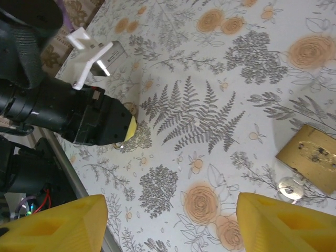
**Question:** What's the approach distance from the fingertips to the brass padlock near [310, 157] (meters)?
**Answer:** 0.07 meters

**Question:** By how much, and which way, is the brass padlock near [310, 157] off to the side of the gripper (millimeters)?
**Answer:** right: 115 millimeters

